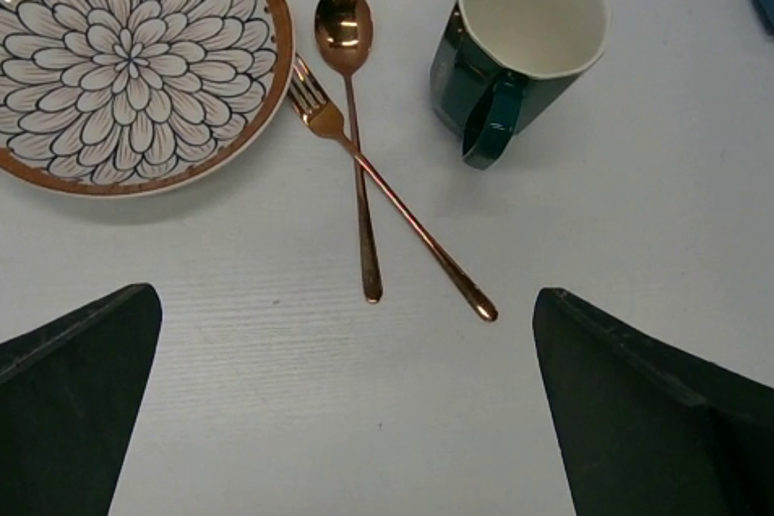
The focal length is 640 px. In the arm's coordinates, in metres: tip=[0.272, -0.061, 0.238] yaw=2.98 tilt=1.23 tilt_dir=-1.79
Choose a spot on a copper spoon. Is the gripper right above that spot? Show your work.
Copper spoon: pixel (352, 120)
Spot straight below the gripper: (300, 389)
Offset right in the picture ~ 0.027 m
Offset up in the picture ~ 0.170 m
Picture right, in the arm's axes = (cos(yaw), sin(yaw)) = (cos(2.98), sin(2.98)) = (-0.987, 0.161)
Picture up, in the arm's axes = (-sin(yaw), cos(yaw)) = (-0.161, -0.987)
Move = offset right * picture right + offset up * picture up = 0.027 * (-0.987, 0.161) + 0.170 * (-0.161, -0.987) = (-0.054, -0.163) m
Target = tip + move = (0.272, -0.061) + (-0.054, -0.163) = (0.218, -0.224) m
Length of the move = sqrt((-0.054)**2 + (-0.163)**2) = 0.172 m
Lined up (within 0.02 m)? 0.172 >= 0.02, so no
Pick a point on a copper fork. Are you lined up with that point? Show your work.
Copper fork: pixel (456, 273)
Spot straight below the gripper: (300, 389)
Offset right in the picture ~ 0.093 m
Offset up in the picture ~ 0.071 m
Picture right, in the arm's axes = (cos(yaw), sin(yaw)) = (cos(2.98), sin(2.98)) = (-0.987, 0.161)
Picture up, in the arm's axes = (-sin(yaw), cos(yaw)) = (-0.161, -0.987)
Move = offset right * picture right + offset up * picture up = 0.093 * (-0.987, 0.161) + 0.071 * (-0.161, -0.987) = (-0.103, -0.055) m
Target = tip + move = (0.272, -0.061) + (-0.103, -0.055) = (0.169, -0.116) m
Length of the move = sqrt((-0.103)**2 + (-0.055)**2) = 0.117 m
Lined up (within 0.02 m)? 0.117 >= 0.02, so no
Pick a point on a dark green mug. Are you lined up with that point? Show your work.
Dark green mug: pixel (515, 47)
Spot straight below the gripper: (300, 389)
Offset right in the picture ~ 0.105 m
Offset up in the picture ~ 0.172 m
Picture right, in the arm's axes = (cos(yaw), sin(yaw)) = (cos(2.98), sin(2.98)) = (-0.987, 0.161)
Picture up, in the arm's axes = (-sin(yaw), cos(yaw)) = (-0.161, -0.987)
Move = offset right * picture right + offset up * picture up = 0.105 * (-0.987, 0.161) + 0.172 * (-0.161, -0.987) = (-0.131, -0.153) m
Target = tip + move = (0.272, -0.061) + (-0.131, -0.153) = (0.141, -0.214) m
Length of the move = sqrt((-0.131)**2 + (-0.153)**2) = 0.201 m
Lined up (within 0.02 m)? 0.201 >= 0.02, so no
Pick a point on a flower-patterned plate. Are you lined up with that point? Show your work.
Flower-patterned plate: pixel (111, 44)
Spot straight below the gripper: (300, 389)
Offset right in the picture ~ -0.130 m
Offset up in the picture ~ 0.214 m
Picture right, in the arm's axes = (cos(yaw), sin(yaw)) = (cos(2.98), sin(2.98)) = (-0.987, 0.161)
Picture up, in the arm's axes = (-sin(yaw), cos(yaw)) = (-0.161, -0.987)
Move = offset right * picture right + offset up * picture up = -0.130 * (-0.987, 0.161) + 0.214 * (-0.161, -0.987) = (0.094, -0.232) m
Target = tip + move = (0.272, -0.061) + (0.094, -0.232) = (0.366, -0.293) m
Length of the move = sqrt(0.094**2 + (-0.232)**2) = 0.250 m
Lined up (within 0.02 m)? 0.250 >= 0.02, so no
